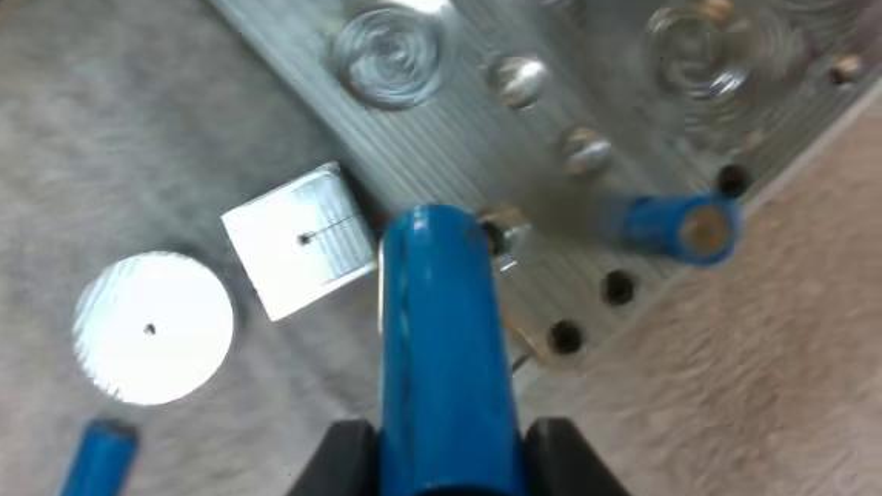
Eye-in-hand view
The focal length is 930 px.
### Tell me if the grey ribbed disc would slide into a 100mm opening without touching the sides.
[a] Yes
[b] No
a

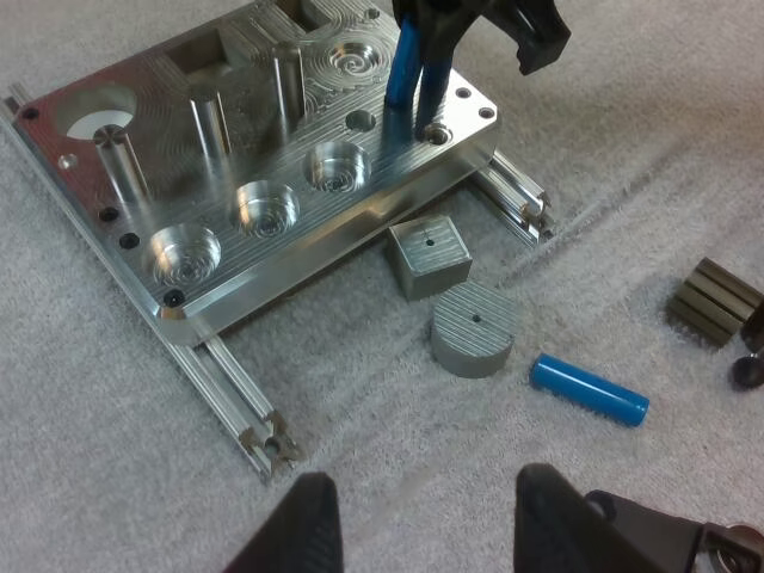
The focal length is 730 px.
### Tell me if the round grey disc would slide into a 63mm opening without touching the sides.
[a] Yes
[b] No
a

